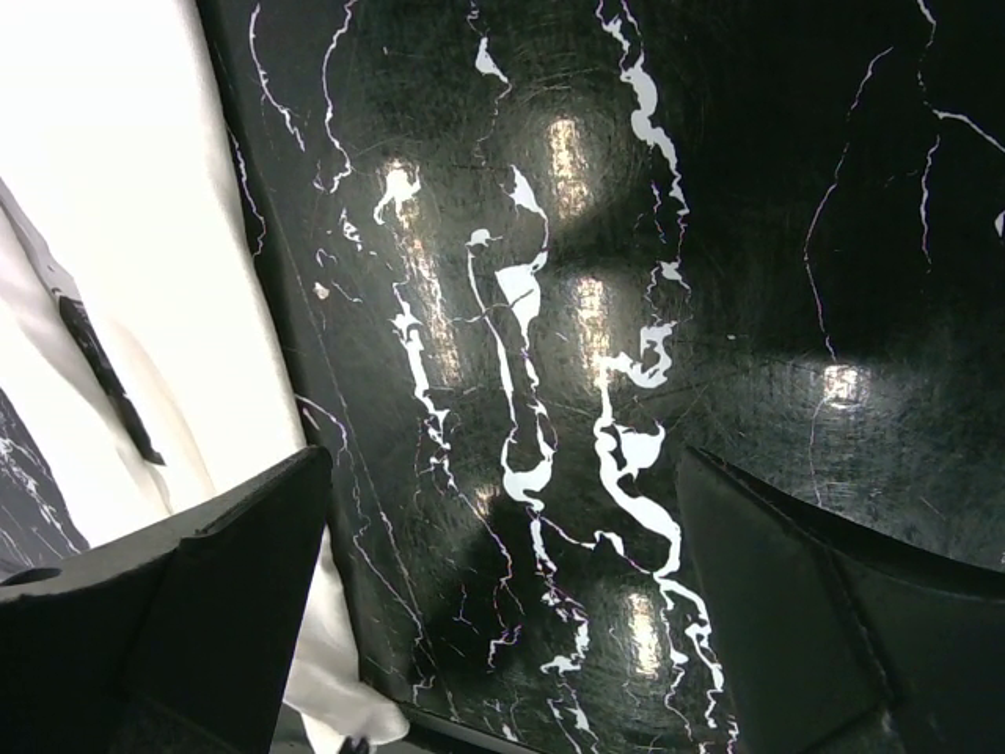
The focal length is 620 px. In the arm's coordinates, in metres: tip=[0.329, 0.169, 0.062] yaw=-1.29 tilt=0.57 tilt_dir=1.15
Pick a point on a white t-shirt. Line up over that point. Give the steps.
White t-shirt: at (110, 236)
Spot straight below the gripper: (579, 370)
Gap right in the picture ≈ -0.198 m
Gap up in the picture ≈ 0.023 m
Picture right, in the arm's axes = (cos(yaw), sin(yaw)) = (cos(-1.29), sin(-1.29)) = (0.277, -0.961)
Picture up, in the arm's axes = (-sin(yaw), cos(yaw)) = (0.961, 0.277)
Move = gap right × picture right + gap up × picture up = -0.198 × (0.277, -0.961) + 0.023 × (0.961, 0.277) = (-0.033, 0.197) m
New position = tip + move = (0.329, 0.169) + (-0.033, 0.197) = (0.296, 0.366) m
Distance to move = √((-0.033)² + 0.197²) = 0.200 m
Lined up before the move (within 0.02 m)? 0.200 ≥ 0.02, so no
